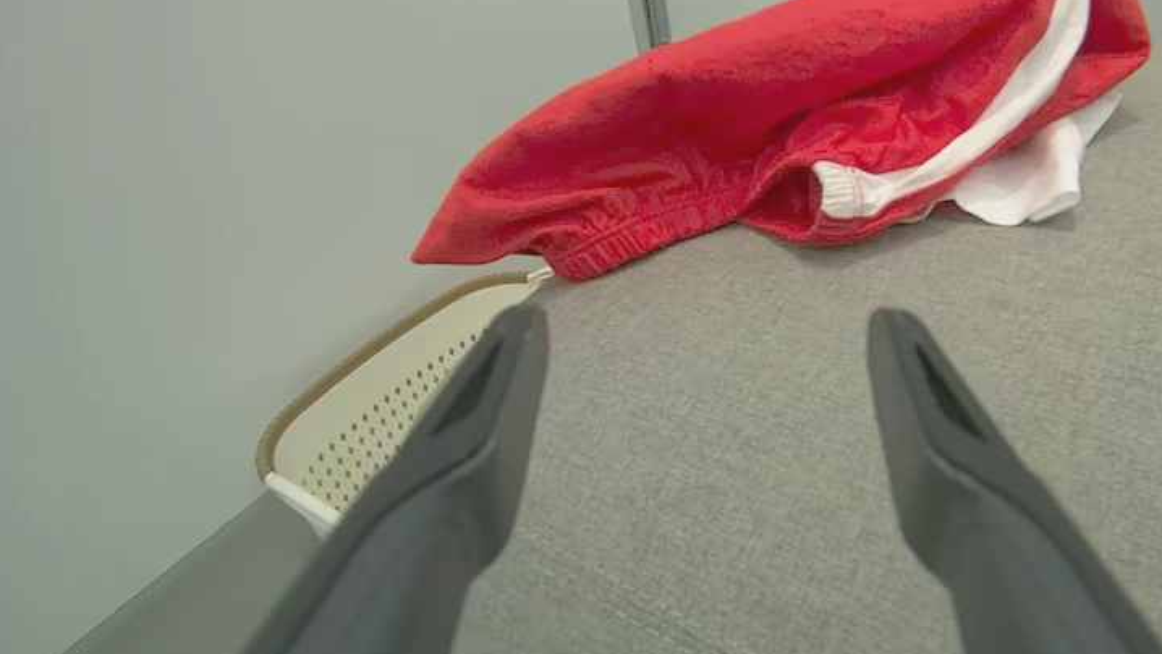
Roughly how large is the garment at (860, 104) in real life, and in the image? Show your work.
Actual size ≈ 34.2 cm
Edges: (448, 261), (1136, 0)
Size in pixels = √((1136 − 448)² + (261 − 0)²) = 736 px
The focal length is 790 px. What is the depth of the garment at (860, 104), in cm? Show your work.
Distance from the camera = focal length × actual size ÷ size in pixels = 790 × 34.2 ÷ 736 = 36.7 cm
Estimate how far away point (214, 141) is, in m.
0.582
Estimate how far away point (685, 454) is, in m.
0.276
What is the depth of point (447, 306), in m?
0.777
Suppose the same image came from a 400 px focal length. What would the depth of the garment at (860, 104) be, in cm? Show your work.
Distance from the camera = focal length × actual size ÷ size in pixels = 400 × 34.2 ÷ 736 = 18.6 cm
